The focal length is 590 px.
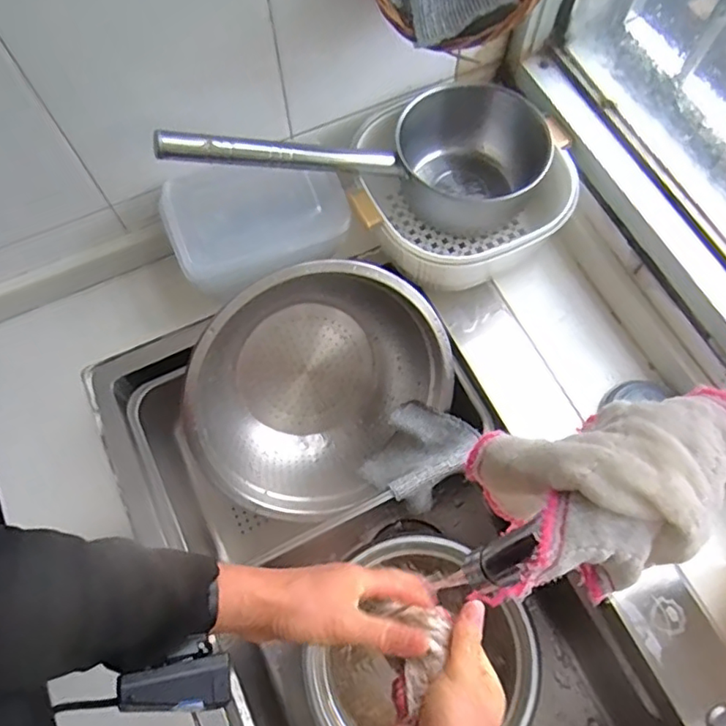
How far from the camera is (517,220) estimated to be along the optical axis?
67.8 centimetres

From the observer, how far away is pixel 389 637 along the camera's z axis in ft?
1.389

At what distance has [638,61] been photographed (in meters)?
0.563

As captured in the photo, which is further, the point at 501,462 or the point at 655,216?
the point at 655,216

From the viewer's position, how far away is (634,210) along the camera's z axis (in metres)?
0.621

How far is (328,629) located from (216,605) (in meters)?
0.080

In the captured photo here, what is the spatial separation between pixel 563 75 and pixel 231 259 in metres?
0.417

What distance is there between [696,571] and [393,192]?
0.525m

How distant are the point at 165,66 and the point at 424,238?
0.321m

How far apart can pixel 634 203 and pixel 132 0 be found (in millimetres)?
521

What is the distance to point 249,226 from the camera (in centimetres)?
61.2

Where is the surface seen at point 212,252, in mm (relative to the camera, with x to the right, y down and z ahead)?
(-155, -113, 607)

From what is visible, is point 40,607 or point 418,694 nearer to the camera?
point 40,607

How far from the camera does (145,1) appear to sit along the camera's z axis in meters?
0.526

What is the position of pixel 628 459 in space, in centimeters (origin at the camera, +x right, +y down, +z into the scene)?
(11.4, 4.1, 25.1)

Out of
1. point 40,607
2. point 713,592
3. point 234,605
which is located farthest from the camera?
point 713,592

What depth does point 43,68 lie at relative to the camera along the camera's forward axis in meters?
0.555

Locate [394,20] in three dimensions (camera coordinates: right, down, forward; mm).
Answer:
(25, -275, 471)

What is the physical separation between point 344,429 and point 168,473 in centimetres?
22.6

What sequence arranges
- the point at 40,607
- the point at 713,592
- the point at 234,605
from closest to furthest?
the point at 40,607 → the point at 234,605 → the point at 713,592

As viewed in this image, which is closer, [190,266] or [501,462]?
[501,462]

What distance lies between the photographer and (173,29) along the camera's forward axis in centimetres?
55.9

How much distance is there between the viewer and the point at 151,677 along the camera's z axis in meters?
0.381
